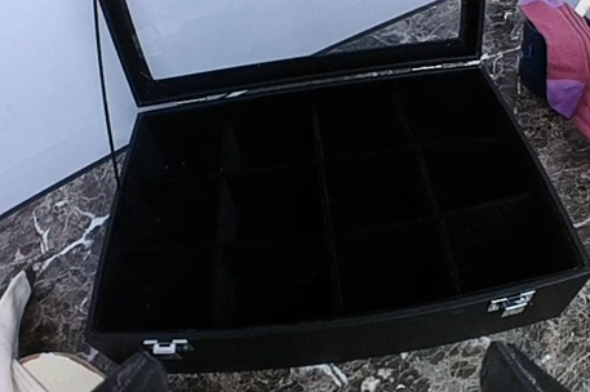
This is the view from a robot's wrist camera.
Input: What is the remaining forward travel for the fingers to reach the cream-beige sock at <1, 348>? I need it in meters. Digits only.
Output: 0.125
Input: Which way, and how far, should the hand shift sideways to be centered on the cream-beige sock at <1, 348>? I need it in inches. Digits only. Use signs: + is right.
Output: -10.5
